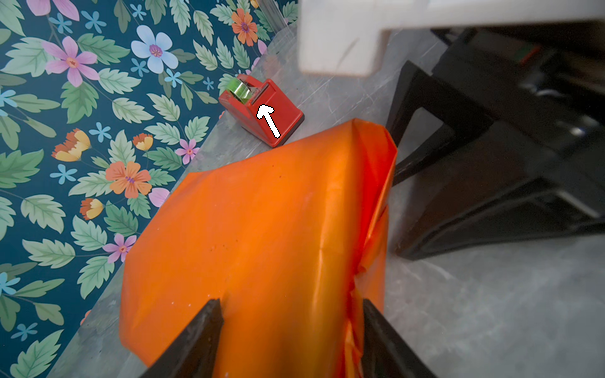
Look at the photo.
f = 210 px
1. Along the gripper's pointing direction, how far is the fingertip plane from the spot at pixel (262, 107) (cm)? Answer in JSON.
{"value_cm": 21.6}
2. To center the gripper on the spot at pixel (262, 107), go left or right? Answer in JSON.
{"value": "left"}
